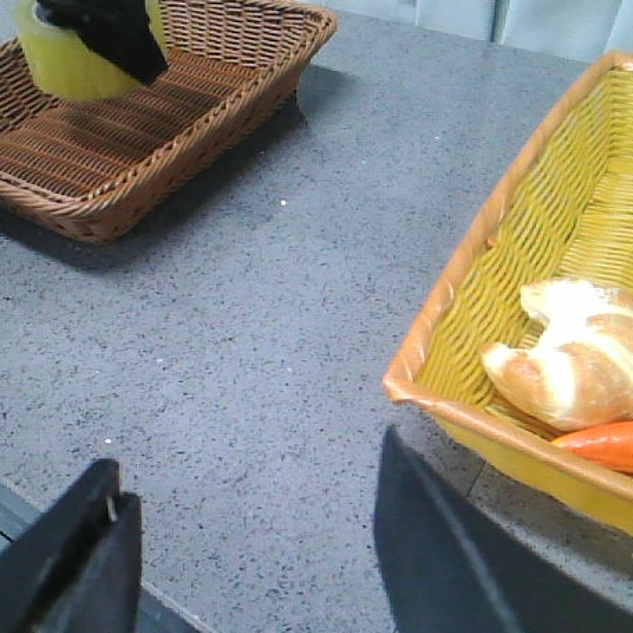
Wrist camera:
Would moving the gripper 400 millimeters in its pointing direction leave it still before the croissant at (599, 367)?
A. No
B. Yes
A. No
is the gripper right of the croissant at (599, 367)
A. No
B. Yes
A. No
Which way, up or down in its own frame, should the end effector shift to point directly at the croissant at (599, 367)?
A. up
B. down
B. down
